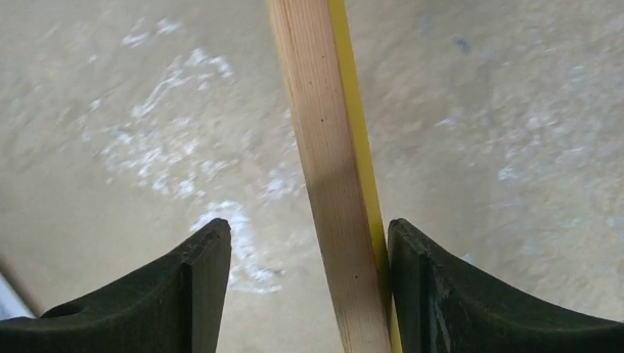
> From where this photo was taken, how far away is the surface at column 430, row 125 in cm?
The camera is 19.3 cm from the surface at column 430, row 125.
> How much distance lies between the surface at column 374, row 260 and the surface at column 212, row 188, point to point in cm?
I get 11.9 cm.
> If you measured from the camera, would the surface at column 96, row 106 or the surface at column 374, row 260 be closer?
The nearer one is the surface at column 374, row 260.
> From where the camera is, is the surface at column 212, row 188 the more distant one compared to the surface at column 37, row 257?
no
